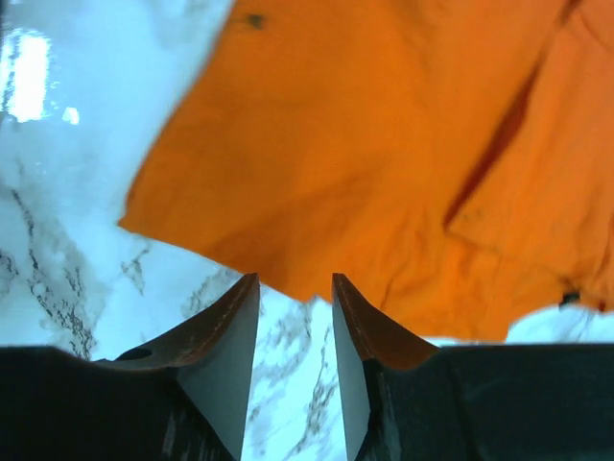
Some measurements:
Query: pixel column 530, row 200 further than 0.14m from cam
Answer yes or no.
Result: yes
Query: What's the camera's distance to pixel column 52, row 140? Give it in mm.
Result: 145mm
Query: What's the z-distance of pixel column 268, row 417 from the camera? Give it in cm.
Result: 25.8cm
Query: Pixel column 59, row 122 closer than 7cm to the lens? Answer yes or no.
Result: no
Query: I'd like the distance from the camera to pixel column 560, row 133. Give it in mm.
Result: 227mm
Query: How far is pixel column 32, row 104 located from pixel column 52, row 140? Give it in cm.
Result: 1.4cm
